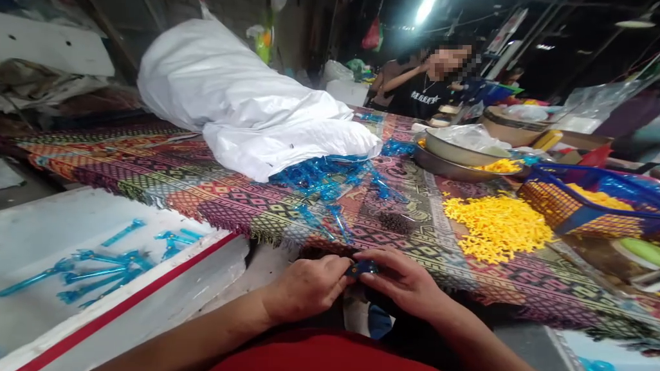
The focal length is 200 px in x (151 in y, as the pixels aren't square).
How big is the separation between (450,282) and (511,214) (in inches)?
12.40

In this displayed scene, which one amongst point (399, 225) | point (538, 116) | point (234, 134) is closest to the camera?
point (399, 225)

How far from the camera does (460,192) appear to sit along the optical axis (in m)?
0.636

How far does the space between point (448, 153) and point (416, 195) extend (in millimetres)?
190

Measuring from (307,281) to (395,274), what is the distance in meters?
0.113

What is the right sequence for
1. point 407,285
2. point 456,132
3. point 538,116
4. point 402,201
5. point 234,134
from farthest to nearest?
point 538,116 → point 456,132 → point 402,201 → point 234,134 → point 407,285

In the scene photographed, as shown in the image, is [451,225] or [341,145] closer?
[451,225]

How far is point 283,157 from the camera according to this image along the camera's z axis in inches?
19.15

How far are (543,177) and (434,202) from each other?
12.20 inches

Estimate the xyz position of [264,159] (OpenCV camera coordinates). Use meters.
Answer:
(-0.150, -0.077, 0.462)

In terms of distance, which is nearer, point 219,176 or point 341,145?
point 219,176

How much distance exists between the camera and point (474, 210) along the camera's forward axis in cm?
52.3

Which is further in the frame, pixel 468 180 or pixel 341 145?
pixel 468 180

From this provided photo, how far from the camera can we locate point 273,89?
0.536 meters

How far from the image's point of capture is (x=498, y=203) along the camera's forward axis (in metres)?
0.571

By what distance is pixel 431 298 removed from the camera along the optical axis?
0.734 ft

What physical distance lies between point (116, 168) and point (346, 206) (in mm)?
546

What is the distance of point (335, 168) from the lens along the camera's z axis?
598 millimetres

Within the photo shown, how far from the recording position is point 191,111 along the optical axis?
17.52 inches

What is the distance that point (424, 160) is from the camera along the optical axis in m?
0.712

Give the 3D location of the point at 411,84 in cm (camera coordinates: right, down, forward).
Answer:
(52.4, -86.1, 142.0)

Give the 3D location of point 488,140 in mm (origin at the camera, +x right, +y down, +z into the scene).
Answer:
(449, -168, 620)

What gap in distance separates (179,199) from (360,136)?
49.3 centimetres
